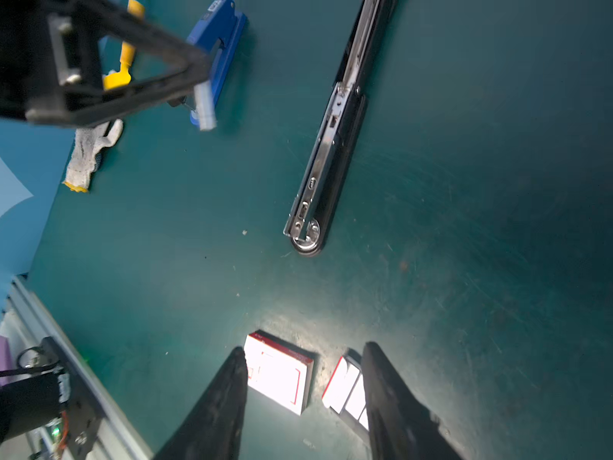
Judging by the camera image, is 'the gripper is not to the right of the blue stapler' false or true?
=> false
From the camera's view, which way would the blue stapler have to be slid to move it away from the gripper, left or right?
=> left
